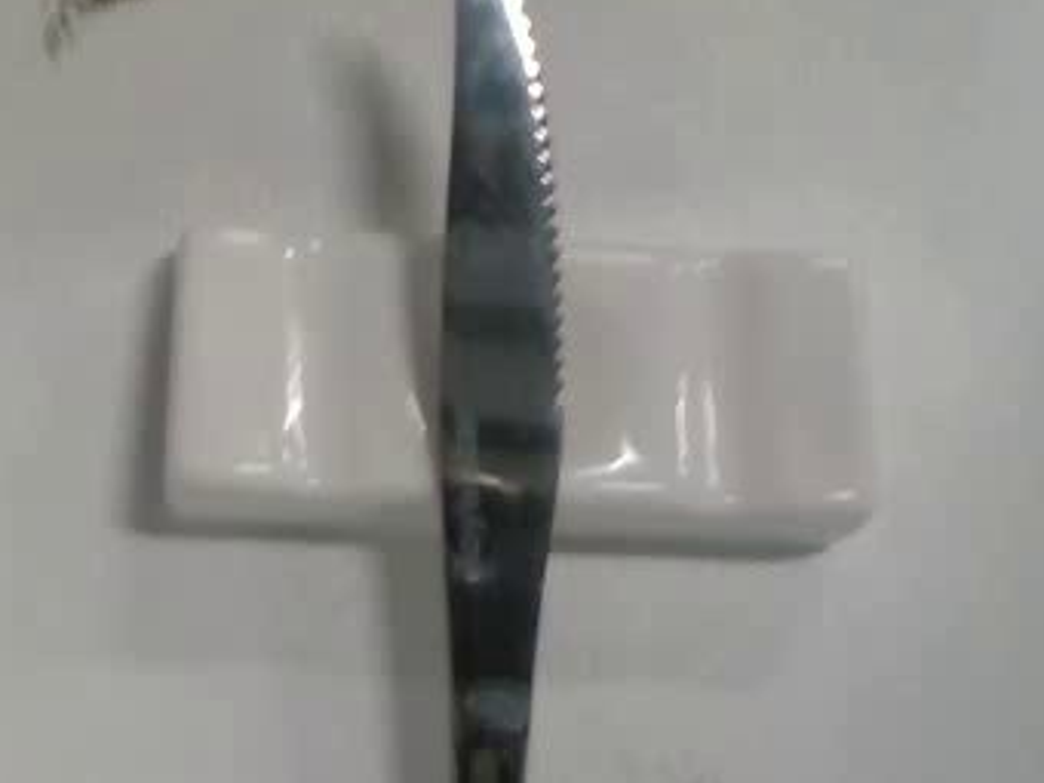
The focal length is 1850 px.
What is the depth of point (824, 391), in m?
0.268
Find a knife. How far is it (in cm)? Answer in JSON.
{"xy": [498, 250], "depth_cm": 25.9}
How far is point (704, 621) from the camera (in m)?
0.278
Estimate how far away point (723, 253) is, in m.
0.273
